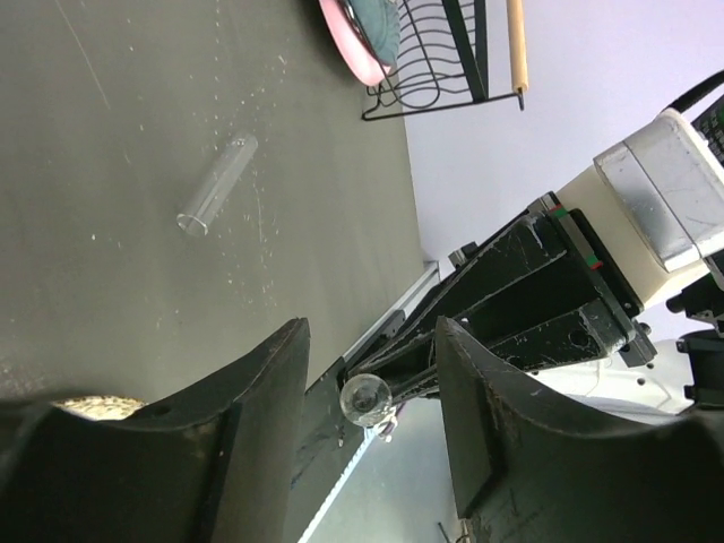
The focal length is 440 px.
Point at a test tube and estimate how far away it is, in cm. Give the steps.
Location: (197, 215)
Edges: (207, 175), (230, 191)
Span in the image = sqrt((230 - 207)**2 + (191 - 175)**2) = 28 px
True span ~ 2.2 cm
Depth = focal length * true span / span in the image = 440 * 2.2 / 28 = 34.6 cm
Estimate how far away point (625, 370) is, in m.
0.444
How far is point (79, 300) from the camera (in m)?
0.238
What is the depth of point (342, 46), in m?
0.452
